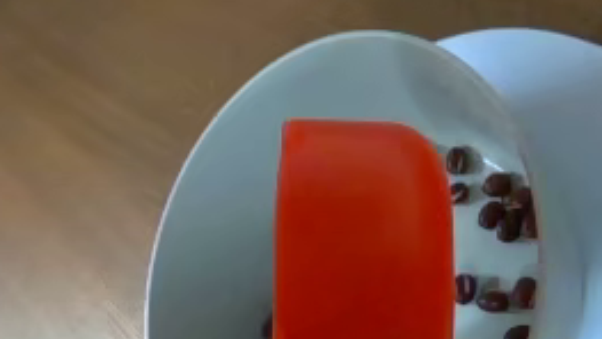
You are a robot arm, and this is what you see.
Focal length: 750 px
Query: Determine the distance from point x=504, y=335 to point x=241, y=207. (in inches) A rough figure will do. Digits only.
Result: 3
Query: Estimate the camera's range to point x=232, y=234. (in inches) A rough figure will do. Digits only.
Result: 9
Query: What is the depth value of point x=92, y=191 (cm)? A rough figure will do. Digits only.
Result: 42
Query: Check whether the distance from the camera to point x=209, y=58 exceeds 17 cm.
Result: yes
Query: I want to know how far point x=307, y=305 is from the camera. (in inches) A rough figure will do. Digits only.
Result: 4
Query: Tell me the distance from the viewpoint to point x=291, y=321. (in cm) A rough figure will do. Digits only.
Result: 10
